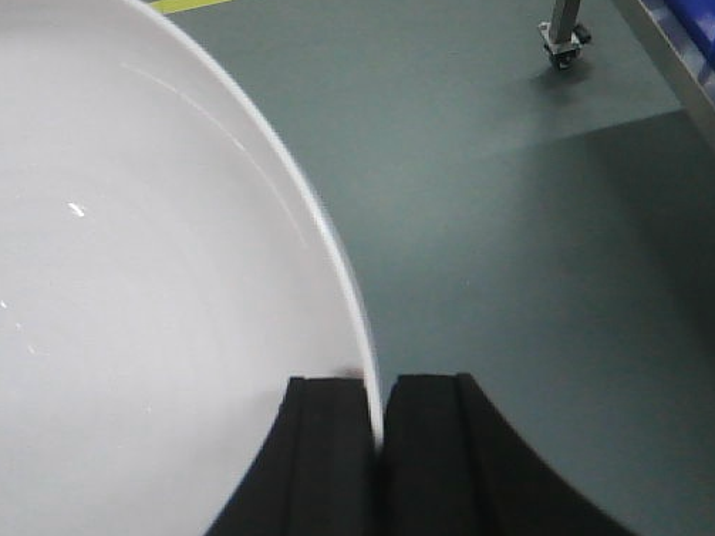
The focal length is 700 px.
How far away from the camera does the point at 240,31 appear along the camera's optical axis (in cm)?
190.9

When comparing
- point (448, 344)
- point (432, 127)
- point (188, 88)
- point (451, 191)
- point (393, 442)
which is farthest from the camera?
point (432, 127)

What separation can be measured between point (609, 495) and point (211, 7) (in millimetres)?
1592

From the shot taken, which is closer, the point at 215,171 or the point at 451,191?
the point at 215,171

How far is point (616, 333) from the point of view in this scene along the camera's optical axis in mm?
1276

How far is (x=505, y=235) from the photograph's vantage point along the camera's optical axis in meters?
1.371

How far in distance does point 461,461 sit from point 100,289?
108 millimetres

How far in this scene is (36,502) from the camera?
6.24 inches

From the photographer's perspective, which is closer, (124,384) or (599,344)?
(124,384)

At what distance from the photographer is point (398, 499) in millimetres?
82

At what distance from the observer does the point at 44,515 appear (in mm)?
157

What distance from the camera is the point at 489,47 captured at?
1.851 metres

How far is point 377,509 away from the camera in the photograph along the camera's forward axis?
8.1cm

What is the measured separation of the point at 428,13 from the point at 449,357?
3.822 feet

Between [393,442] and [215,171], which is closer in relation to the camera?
[393,442]

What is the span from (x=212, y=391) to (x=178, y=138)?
0.181 feet

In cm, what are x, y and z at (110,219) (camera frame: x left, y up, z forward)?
(5.7, 1.1, 16.3)

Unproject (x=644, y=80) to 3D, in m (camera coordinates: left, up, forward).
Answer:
(-0.677, 0.444, 1.631)

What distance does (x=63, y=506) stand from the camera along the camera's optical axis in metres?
0.157

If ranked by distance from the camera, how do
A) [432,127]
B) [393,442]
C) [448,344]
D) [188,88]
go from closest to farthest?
[393,442] < [188,88] < [448,344] < [432,127]

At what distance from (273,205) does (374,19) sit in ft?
6.293

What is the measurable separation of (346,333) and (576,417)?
113.0 cm

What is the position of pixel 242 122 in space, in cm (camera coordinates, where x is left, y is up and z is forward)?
(2.2, 2.7, 13.1)
